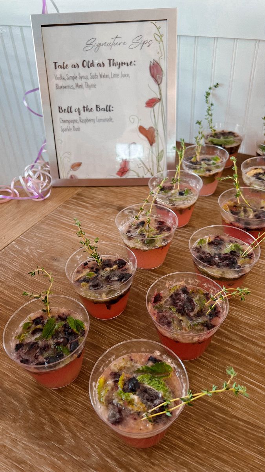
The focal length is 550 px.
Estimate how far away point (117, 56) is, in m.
0.802
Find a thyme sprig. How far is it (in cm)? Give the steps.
Location: (200, 394)
Endpoints: (142, 418), (243, 385)
Apparent size = √((243 − 142)² + (418 − 385)²) = 106 px
Actual size ≈ 10.0 cm
Distance from the camera = focal length × actual size / apparent size = 550 × 10.0 / 106 = 51.9 cm
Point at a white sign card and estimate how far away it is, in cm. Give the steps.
Location: (105, 96)
Endpoints: (98, 13), (114, 184)
Apparent size = √((114 − 98)² + (184 − 13)²) = 172 px
Actual size ≈ 25.9 cm
Distance from the camera = focal length × actual size / apparent size = 550 × 25.9 / 172 = 82.8 cm
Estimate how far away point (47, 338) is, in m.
0.589
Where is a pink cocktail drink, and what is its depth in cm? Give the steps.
Location: (137, 389)
Endpoints: (131, 445), (143, 339)
Apparent size = √((143 − 131)² + (445 − 339)²) = 107 px
Actual size ≈ 10.7 cm
Distance from the camera = focal length × actual size / apparent size = 550 × 10.7 / 107 = 55.0 cm
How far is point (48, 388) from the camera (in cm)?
59.7
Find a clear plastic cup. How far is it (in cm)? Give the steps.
Location: (137, 349)
Endpoints: (132, 339), (143, 447)
Apparent size = √((143 − 132)² + (447 − 339)²) = 109 px
Actual size ≈ 10.9 cm
Distance from the camera = focal length × actual size / apparent size = 550 × 10.9 / 109 = 55.0 cm
